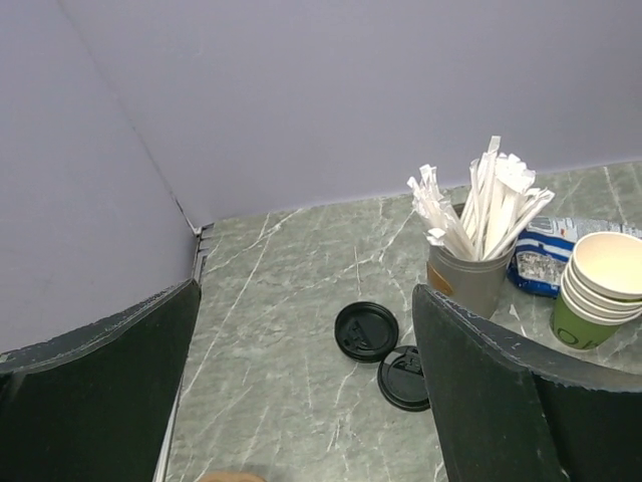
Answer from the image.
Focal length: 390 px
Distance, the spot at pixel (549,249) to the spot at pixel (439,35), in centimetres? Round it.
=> 35 centimetres
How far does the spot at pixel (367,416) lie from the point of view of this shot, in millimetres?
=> 517 millimetres
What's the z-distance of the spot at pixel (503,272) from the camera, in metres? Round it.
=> 0.50 metres
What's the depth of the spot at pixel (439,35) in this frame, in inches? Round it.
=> 22 inches
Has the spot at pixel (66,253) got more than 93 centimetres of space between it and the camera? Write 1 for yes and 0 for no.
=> 0
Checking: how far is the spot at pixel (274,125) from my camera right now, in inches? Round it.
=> 26 inches
